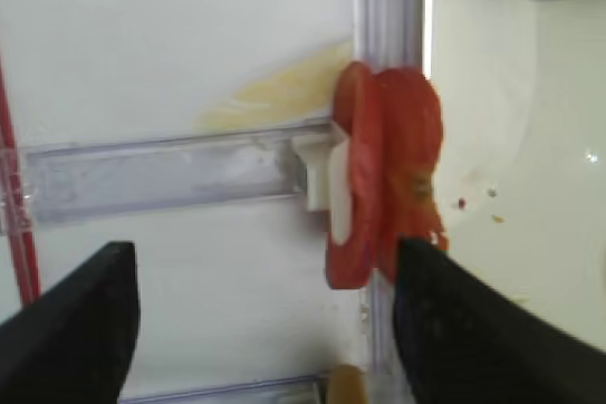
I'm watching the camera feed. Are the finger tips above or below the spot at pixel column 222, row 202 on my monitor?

below

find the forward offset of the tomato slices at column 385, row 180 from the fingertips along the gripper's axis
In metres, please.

0.091

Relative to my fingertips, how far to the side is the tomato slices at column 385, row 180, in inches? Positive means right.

+1.9

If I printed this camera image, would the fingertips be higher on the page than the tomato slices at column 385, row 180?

no

